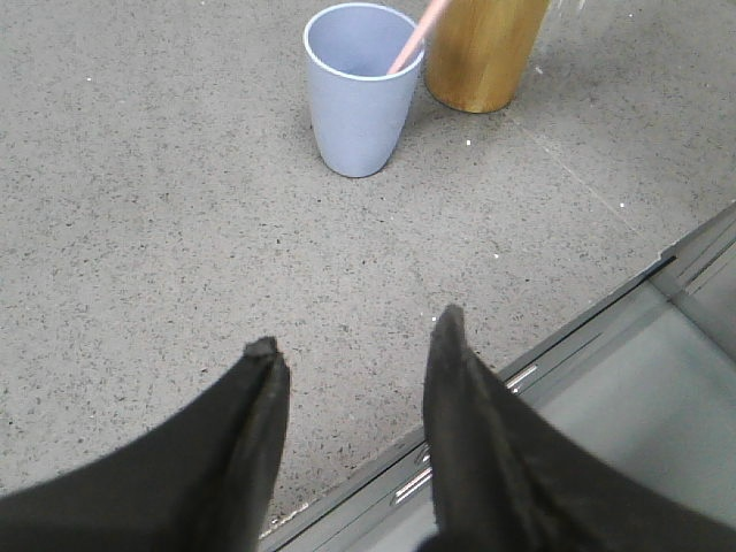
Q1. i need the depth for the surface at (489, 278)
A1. ~39 cm

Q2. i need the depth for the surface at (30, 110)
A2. ~45 cm

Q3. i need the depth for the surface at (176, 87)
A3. ~48 cm

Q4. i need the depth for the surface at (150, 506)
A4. ~6 cm

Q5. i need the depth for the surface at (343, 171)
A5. ~43 cm

